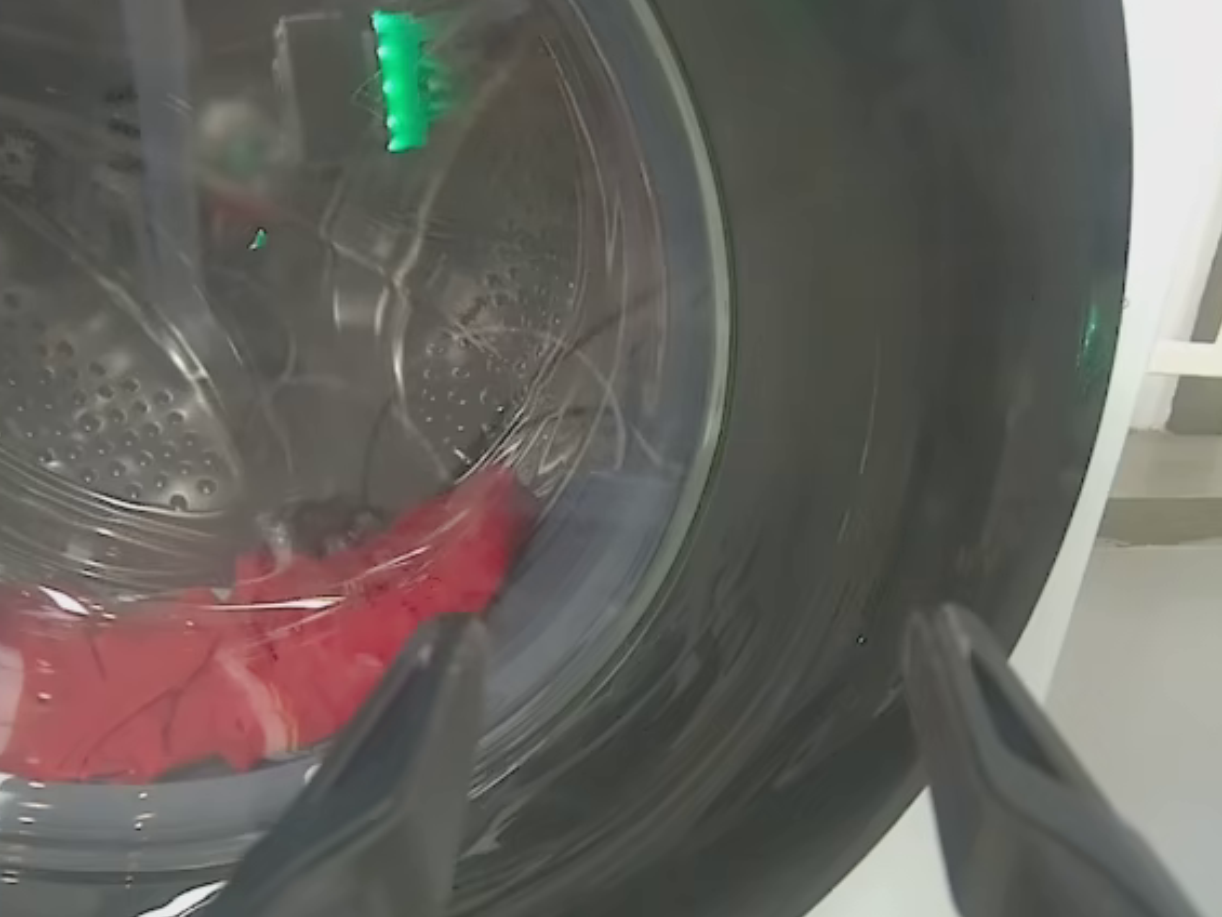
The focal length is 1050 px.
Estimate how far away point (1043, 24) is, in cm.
22.9
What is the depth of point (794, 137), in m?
0.247
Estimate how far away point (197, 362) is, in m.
0.332
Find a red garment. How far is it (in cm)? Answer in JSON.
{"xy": [219, 671], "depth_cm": 35.1}
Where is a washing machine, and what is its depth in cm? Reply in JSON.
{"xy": [113, 158], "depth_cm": 29.4}
